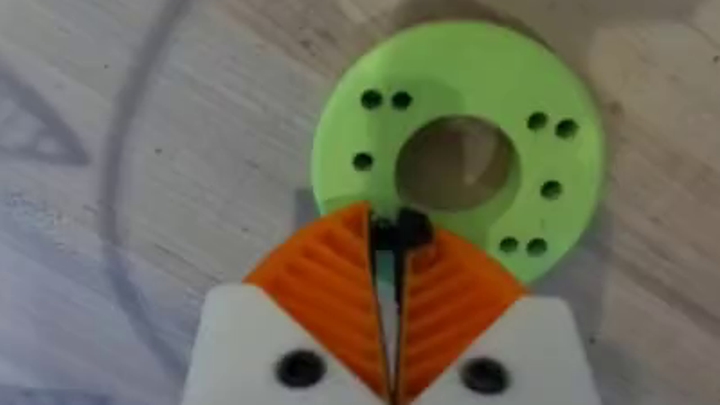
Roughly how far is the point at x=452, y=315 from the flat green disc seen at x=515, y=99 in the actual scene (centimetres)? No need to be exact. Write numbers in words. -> Six centimetres.
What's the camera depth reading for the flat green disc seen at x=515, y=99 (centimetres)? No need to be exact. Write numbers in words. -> Eighteen centimetres.
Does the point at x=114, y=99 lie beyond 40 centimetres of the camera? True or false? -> False.
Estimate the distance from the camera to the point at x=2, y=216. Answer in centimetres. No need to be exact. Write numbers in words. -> Twenty-three centimetres.
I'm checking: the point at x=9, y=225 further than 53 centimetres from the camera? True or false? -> False.
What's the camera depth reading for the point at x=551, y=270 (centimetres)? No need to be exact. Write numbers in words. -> Twenty-three centimetres.
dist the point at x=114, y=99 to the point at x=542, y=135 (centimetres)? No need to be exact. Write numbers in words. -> Thirteen centimetres.
